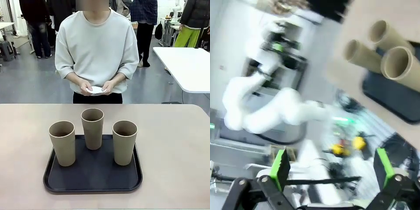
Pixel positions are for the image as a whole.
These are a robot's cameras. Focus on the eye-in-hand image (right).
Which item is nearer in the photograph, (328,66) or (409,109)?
(409,109)

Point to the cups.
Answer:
(406, 69)

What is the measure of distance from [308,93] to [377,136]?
3.025m

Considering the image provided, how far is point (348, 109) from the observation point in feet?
2.999

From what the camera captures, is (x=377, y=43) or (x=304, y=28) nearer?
(x=377, y=43)

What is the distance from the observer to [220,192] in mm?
2556

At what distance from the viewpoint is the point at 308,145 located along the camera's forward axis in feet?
4.012

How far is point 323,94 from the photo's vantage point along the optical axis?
9.822 feet

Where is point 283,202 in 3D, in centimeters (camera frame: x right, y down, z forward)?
(-1.9, 5.5, 7.8)

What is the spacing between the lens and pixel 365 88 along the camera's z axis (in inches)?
25.66

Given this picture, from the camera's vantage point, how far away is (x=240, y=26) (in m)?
3.385

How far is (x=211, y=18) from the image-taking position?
2.515 meters

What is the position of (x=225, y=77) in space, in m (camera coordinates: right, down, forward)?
(-2.420, -0.750, 3.746)

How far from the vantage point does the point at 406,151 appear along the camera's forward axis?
0.533 m

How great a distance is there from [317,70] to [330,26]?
1102mm

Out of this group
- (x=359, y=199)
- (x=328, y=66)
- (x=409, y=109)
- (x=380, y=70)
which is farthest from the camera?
(x=328, y=66)

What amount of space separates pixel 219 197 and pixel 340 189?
3.031 m

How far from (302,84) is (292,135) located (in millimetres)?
1341
